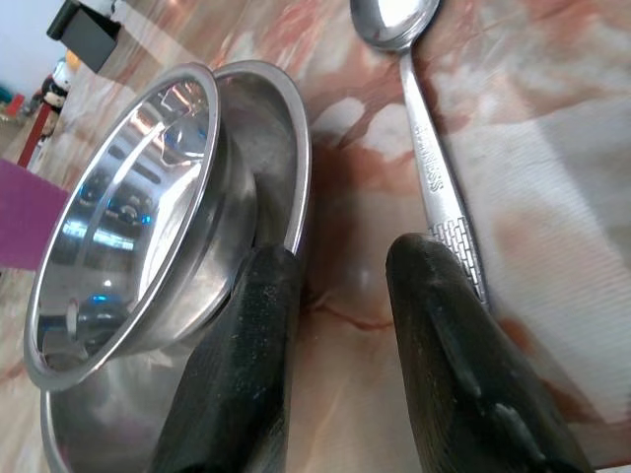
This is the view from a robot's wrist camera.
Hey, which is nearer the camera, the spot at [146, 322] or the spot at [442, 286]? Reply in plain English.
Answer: The spot at [442, 286] is nearer.
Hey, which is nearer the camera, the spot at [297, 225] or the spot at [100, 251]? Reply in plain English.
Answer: The spot at [297, 225] is nearer.
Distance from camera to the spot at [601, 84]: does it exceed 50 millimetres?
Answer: yes
